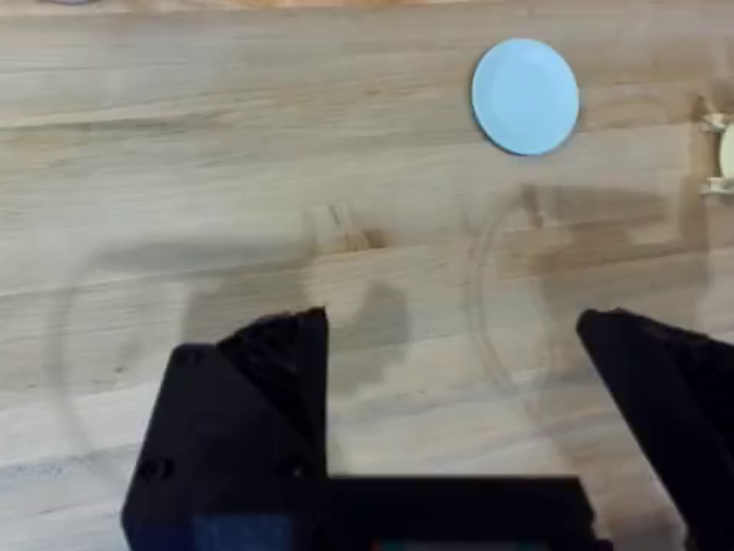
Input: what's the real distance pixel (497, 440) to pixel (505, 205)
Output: 22.8cm.
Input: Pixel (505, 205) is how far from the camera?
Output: 56.0cm.
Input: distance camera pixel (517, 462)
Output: 55.3cm.
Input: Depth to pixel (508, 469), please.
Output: 55.1cm.
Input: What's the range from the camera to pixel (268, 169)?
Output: 49.9cm.
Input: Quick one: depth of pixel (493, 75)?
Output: 55.5cm.
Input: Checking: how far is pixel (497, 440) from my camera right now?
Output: 54.9cm.
